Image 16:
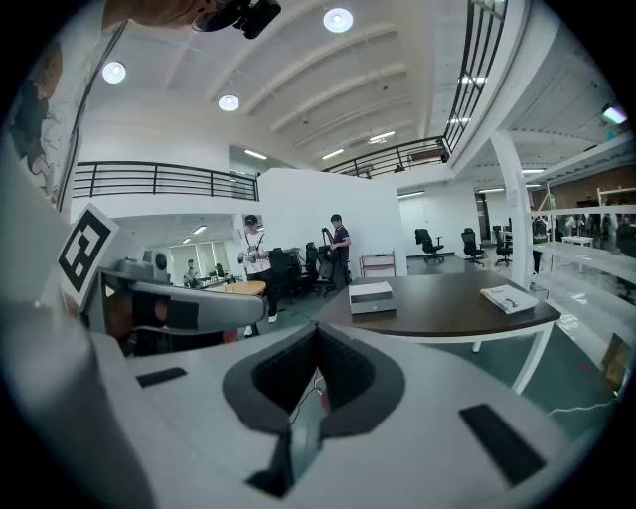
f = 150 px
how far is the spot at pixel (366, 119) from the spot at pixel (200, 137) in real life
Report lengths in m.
5.75
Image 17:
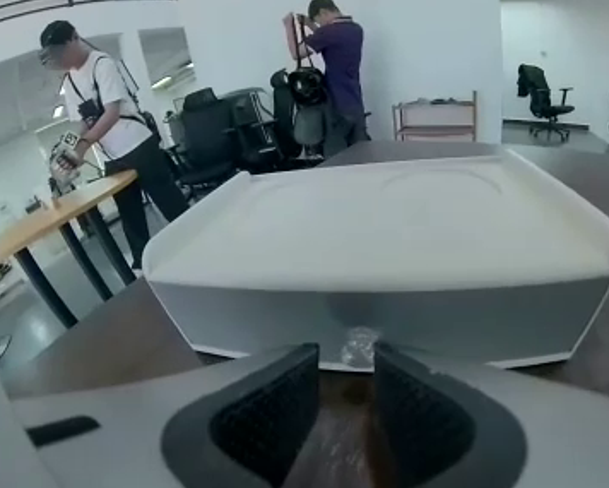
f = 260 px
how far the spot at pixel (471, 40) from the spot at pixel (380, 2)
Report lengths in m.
0.88
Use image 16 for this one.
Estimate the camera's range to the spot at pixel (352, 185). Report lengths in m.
3.23
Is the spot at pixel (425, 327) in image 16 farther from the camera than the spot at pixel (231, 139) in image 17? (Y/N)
N.
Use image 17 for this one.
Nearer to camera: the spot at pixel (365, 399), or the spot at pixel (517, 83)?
spot at pixel (365, 399)
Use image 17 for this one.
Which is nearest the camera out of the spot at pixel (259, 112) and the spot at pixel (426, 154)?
spot at pixel (426, 154)
